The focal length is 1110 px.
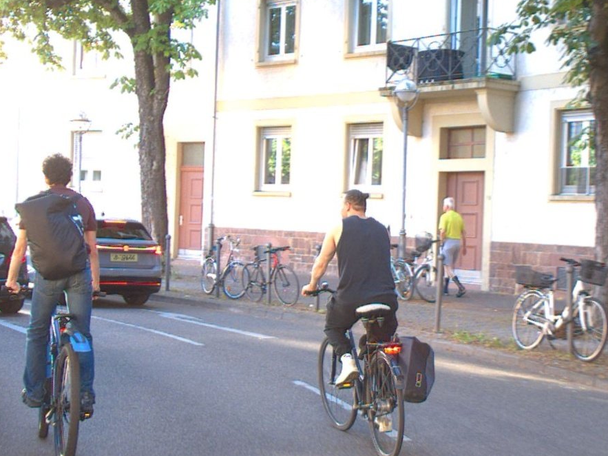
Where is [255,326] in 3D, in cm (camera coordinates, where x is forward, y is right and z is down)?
(1611, -70, 135)

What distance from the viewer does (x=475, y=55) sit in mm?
23867

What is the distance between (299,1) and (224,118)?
11.8 feet

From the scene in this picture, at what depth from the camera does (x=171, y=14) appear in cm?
2422

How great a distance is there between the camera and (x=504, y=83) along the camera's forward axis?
69.3ft

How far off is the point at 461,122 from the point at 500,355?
10.2 m

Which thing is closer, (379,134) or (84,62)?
(379,134)

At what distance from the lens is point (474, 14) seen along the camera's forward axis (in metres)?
23.8

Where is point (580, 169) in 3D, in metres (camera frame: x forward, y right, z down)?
(20.26, 5.11, -1.03)

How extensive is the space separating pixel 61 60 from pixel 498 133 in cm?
1488

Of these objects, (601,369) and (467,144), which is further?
(467,144)

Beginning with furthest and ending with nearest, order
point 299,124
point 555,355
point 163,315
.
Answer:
1. point 299,124
2. point 163,315
3. point 555,355

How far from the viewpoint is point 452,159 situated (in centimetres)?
2295

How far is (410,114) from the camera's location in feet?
76.6

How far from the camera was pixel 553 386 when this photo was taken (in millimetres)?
10786

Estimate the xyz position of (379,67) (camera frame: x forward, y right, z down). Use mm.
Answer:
(24767, 1685, -3420)

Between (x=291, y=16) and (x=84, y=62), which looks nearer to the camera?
(x=291, y=16)

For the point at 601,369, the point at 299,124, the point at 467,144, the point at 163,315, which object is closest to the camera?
the point at 601,369

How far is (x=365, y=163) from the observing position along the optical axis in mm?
25814

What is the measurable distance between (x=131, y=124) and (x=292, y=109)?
13.2ft

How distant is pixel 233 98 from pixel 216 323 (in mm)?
12636

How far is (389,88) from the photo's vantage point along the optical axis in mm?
23104

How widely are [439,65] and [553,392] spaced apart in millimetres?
12621
